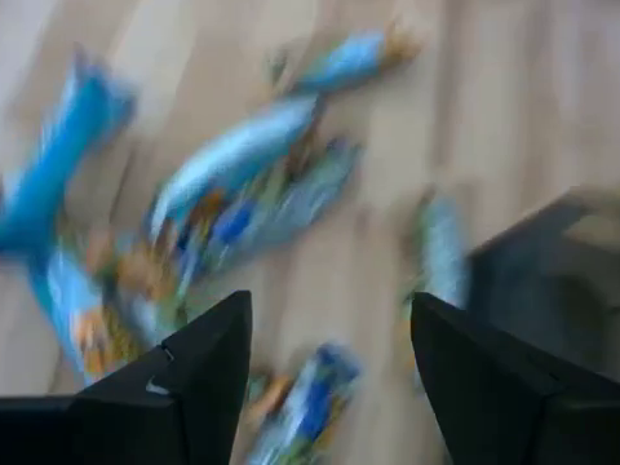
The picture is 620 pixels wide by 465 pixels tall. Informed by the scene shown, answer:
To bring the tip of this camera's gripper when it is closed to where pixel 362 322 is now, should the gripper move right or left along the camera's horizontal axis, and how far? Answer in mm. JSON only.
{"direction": "right", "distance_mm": 26}

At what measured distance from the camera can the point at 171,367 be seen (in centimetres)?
6.5

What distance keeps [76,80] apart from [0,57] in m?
0.062

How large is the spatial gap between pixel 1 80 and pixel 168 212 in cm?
13.3

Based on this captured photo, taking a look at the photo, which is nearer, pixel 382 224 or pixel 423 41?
pixel 382 224

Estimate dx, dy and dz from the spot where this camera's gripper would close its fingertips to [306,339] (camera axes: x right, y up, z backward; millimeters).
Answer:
(-8, -42, -135)

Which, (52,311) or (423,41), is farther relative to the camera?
(423,41)

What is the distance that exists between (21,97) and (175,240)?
12.8 centimetres

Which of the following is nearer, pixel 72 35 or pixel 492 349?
pixel 492 349

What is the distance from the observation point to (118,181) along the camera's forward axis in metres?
0.239

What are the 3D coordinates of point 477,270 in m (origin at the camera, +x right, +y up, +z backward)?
(0.105, -0.024, -0.266)

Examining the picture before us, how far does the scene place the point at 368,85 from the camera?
307mm

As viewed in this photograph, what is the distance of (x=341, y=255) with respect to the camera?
26.5 cm

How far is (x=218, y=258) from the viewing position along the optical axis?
0.217 metres

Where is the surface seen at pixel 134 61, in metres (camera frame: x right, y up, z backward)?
(-0.112, 0.109, -0.263)

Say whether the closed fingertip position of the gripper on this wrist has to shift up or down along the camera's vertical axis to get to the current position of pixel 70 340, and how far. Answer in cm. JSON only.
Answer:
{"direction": "down", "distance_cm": 3.0}

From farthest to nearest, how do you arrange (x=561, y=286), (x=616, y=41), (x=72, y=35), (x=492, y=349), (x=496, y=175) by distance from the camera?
(x=616, y=41), (x=496, y=175), (x=561, y=286), (x=72, y=35), (x=492, y=349)

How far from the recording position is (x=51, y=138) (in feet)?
0.640

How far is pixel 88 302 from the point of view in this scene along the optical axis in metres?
0.193

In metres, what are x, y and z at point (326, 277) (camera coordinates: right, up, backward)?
(0.010, -0.027, -0.259)

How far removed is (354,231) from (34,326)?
18.9 centimetres

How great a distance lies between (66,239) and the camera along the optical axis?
19.9 centimetres

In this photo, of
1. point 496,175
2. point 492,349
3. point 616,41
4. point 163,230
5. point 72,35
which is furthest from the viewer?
point 616,41

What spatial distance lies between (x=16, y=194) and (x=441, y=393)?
0.184 m

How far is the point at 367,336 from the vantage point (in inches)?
10.06

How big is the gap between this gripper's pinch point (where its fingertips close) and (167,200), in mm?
140

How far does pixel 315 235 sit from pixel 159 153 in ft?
0.355
